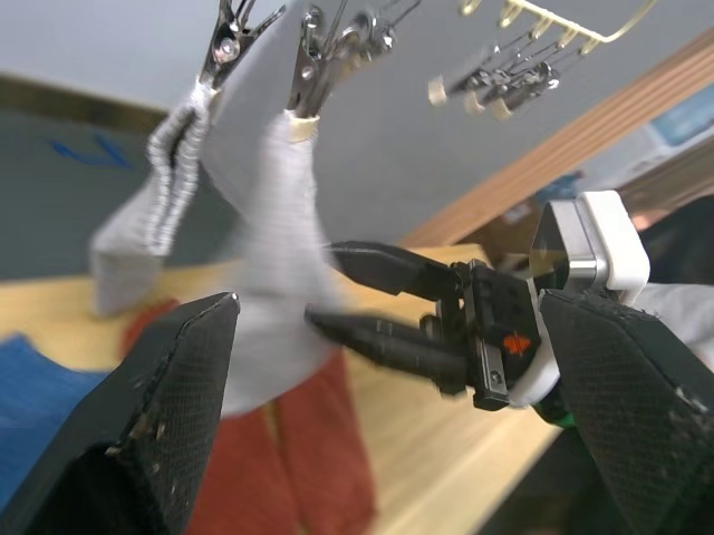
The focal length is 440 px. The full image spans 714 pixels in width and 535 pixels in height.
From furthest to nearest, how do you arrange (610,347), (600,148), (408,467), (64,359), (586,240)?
1. (600,148)
2. (408,467)
3. (64,359)
4. (586,240)
5. (610,347)

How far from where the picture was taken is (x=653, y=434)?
65 millimetres

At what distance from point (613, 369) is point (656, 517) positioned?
0.023m

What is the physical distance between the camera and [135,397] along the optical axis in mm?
61

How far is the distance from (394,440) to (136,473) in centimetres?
34.7

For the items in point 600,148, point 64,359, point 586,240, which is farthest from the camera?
point 600,148

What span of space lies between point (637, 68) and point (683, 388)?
1.980 feet

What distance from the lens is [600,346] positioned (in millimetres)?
81

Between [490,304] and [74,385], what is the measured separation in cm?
22.6

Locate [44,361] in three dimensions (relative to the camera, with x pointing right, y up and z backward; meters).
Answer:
(-0.167, -0.052, -0.239)

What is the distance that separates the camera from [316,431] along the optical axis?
319 mm

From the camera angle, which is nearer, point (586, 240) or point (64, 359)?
point (586, 240)

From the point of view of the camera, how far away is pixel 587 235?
180 millimetres

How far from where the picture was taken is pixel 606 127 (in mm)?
585

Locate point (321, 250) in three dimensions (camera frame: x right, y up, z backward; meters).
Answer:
(-0.014, 0.007, -0.200)

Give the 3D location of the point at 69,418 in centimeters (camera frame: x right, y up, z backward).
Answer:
(-3.9, -2.1, -6.0)

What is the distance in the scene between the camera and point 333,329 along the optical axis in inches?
7.56

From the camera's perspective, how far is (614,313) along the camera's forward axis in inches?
3.16

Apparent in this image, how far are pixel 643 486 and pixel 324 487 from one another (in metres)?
0.270

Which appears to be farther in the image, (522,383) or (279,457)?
(279,457)

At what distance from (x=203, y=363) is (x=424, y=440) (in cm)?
36.0

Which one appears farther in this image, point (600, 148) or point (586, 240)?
point (600, 148)

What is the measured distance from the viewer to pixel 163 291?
0.300 metres
